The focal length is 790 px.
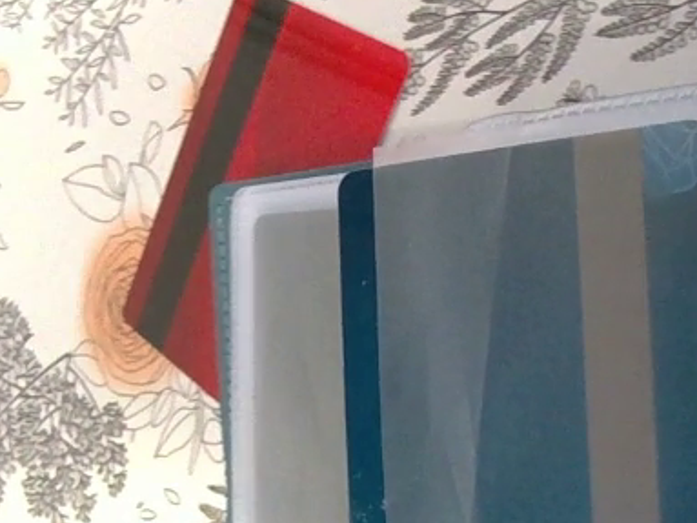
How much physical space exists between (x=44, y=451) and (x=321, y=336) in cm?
11.7

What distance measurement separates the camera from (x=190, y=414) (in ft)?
0.62

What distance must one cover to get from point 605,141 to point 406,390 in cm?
4.6

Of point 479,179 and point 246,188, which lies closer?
point 479,179

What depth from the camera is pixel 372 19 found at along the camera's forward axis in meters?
0.16

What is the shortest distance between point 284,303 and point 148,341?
0.203 ft

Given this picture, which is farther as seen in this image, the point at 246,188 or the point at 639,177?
the point at 246,188

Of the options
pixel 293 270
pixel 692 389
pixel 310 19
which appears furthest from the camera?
pixel 310 19

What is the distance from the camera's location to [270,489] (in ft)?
0.49

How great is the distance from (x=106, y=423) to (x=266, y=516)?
74mm

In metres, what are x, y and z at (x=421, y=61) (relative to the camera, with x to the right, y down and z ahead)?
(0.014, -0.038, 0.154)

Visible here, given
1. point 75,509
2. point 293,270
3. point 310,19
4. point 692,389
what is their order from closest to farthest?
point 692,389 < point 293,270 < point 310,19 < point 75,509

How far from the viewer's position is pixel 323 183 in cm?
14.7

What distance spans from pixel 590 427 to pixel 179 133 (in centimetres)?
13.1

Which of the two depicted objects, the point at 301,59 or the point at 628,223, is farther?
the point at 301,59

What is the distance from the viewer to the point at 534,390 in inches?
4.10

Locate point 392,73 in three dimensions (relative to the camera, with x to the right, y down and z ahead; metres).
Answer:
(0.009, -0.036, 0.158)

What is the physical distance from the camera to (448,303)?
0.371 feet

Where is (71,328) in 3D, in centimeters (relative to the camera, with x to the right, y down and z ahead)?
(-7.1, 1.8, 22.0)

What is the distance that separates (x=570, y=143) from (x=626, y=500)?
0.155 ft

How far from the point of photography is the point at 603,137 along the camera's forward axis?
10.0 cm

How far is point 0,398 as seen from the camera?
0.784 feet

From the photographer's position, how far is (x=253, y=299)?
155mm
